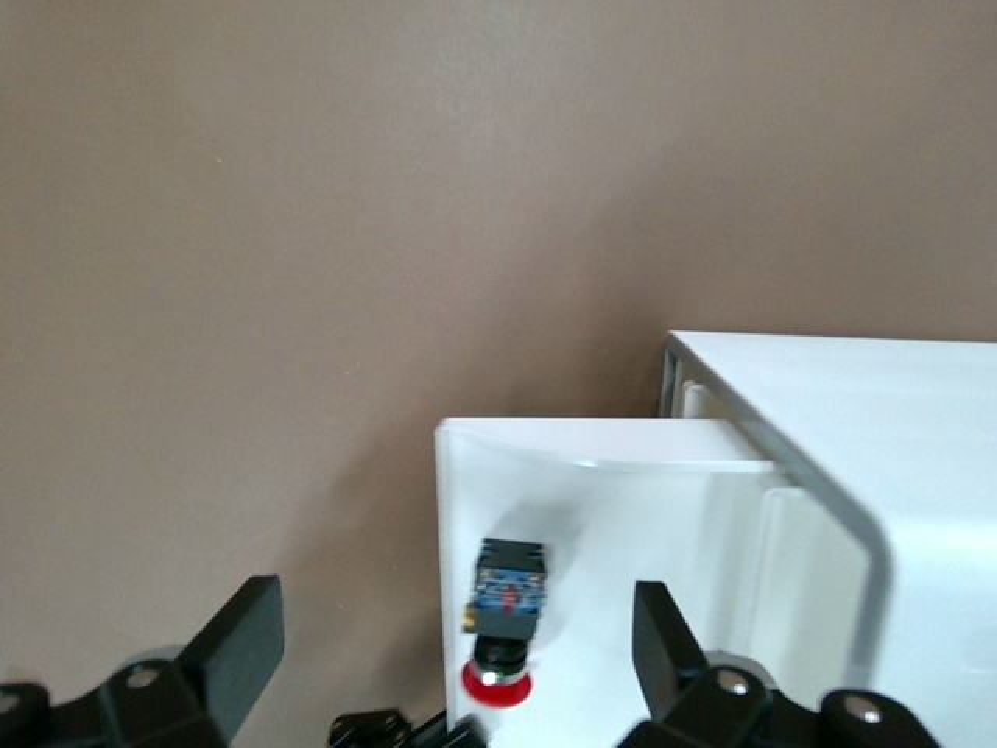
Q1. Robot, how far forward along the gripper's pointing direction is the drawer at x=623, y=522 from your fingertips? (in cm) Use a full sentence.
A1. The fingertips would draw even with the drawer at x=623, y=522 after a forward move of 12.4 centimetres.

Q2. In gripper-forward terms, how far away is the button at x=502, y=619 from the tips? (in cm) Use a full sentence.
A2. Counting only the direction the gripper points, the button at x=502, y=619 is ahead of the jaw tips by 11.6 centimetres.

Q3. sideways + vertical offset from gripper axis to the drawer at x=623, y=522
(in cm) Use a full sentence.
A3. The alignment correction needed for the drawer at x=623, y=522 in the gripper frame is 7.0 centimetres right and 2.5 centimetres down.

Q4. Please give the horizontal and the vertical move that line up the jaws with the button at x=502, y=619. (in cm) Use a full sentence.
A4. Depth aside, aligning with the button at x=502, y=619 needs a move of 1.2 centimetres right and 7.0 centimetres down.

